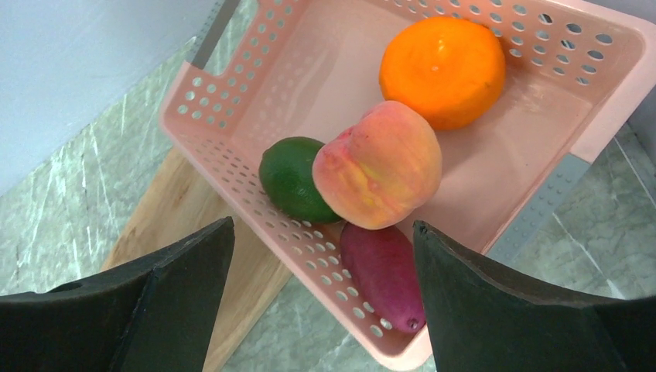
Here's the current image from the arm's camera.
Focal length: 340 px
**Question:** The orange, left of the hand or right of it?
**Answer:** right

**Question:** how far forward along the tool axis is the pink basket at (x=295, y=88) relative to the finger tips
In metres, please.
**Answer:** 0.208 metres

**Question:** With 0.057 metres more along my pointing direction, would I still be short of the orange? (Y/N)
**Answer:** Y

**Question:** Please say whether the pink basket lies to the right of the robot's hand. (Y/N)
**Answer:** N

